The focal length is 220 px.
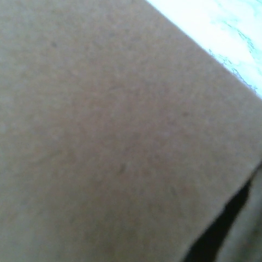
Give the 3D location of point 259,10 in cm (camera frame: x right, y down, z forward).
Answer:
(17.5, -16.4, 29.2)

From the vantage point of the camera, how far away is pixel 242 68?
24.6cm

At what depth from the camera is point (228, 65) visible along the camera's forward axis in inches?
9.67

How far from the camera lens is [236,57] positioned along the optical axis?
0.826 ft

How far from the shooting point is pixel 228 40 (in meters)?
0.262

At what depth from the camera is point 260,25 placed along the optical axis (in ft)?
0.919

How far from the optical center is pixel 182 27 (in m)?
0.261

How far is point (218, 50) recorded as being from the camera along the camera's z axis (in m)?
0.253

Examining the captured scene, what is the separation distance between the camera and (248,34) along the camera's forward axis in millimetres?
271

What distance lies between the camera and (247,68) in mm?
247
